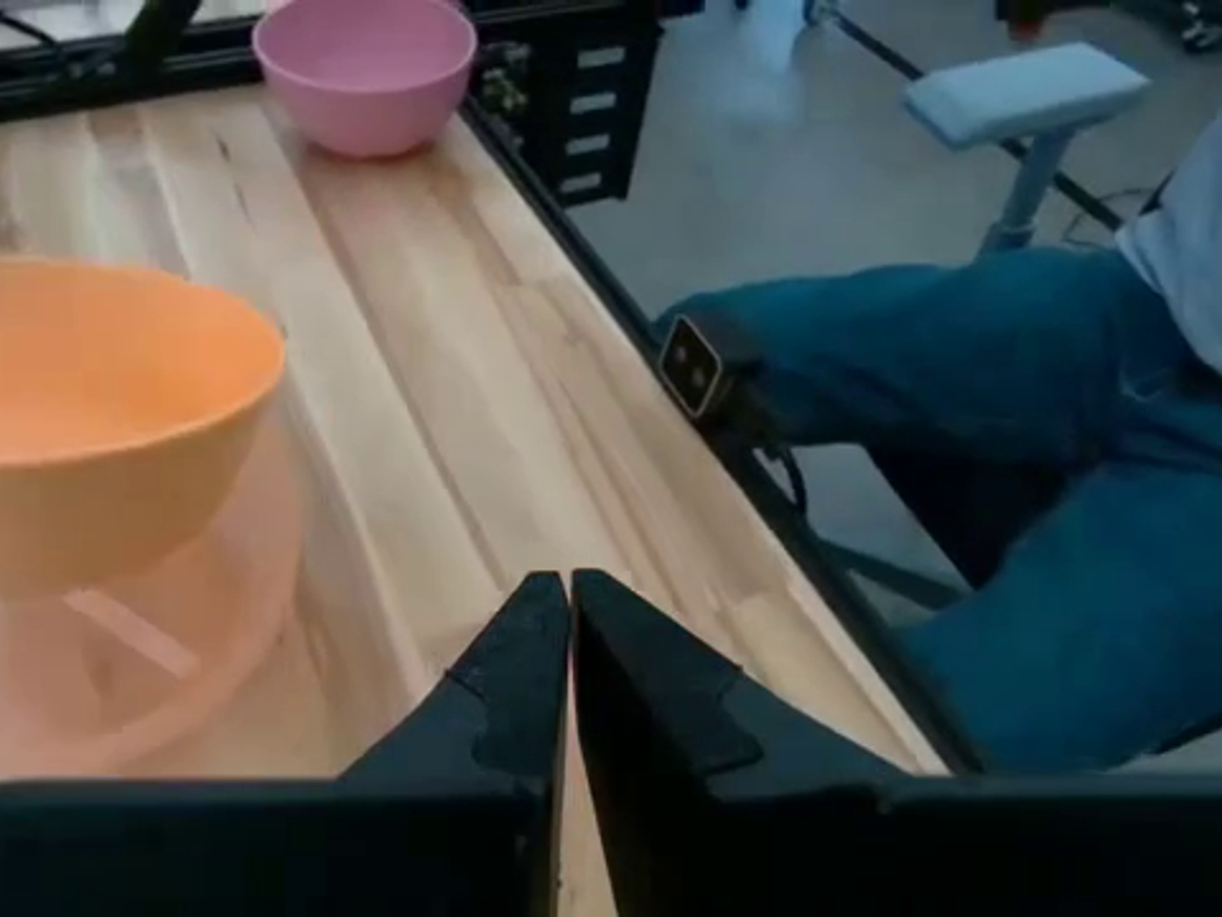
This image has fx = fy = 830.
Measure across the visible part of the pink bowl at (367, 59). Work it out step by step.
True size ≈ 13.1 cm
Edge pixels: (266, 78), (467, 78)
Apparent size = 467 − 266 = 201 px
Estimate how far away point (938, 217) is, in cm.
209.3
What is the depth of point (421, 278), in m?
0.51
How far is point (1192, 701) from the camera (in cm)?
59.4
